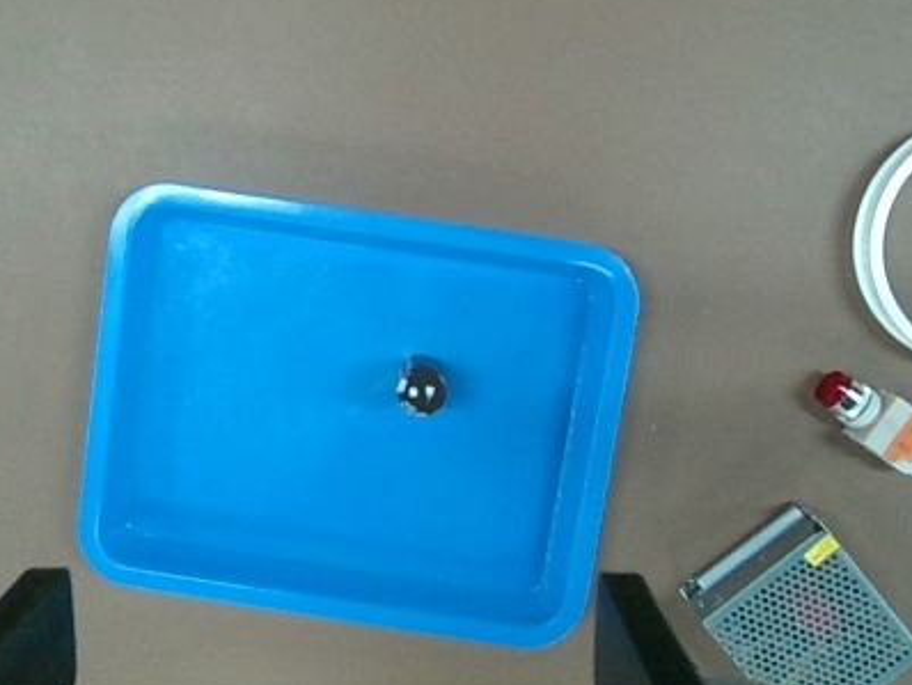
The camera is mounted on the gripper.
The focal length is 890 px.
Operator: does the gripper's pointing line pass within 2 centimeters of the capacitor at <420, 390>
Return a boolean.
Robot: false
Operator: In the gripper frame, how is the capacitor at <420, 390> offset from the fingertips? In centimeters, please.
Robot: Right 2.8 centimeters; down 3.3 centimeters; forward 37.2 centimeters.
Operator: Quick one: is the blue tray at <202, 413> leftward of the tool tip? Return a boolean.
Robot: true
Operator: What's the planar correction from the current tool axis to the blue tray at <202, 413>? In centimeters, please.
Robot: Left 11.6 centimeters; down 6.0 centimeters.
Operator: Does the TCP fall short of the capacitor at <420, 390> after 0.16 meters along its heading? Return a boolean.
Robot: true
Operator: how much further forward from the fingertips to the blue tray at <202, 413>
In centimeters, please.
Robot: Roughly 42.7 centimeters.
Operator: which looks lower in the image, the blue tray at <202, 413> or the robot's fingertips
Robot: The robot's fingertips.
